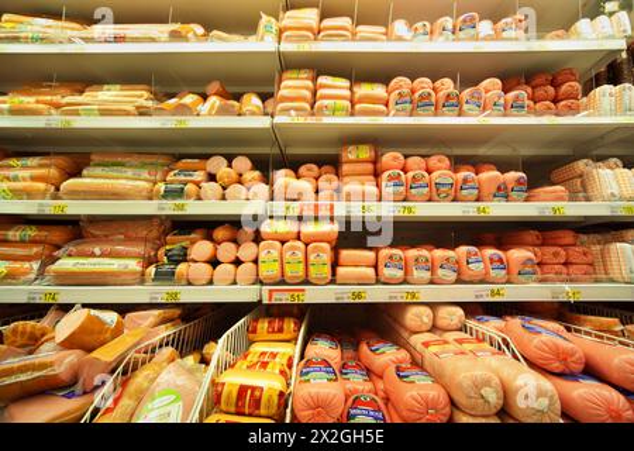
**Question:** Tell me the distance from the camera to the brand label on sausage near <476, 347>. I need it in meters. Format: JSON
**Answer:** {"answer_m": 0.745}

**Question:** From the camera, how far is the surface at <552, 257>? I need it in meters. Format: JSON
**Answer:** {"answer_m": 0.953}

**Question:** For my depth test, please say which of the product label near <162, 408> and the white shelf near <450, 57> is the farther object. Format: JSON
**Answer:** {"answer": "white shelf"}

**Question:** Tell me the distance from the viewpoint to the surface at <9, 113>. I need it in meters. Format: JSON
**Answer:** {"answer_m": 0.954}

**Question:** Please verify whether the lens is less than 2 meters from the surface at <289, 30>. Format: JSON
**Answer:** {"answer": true}

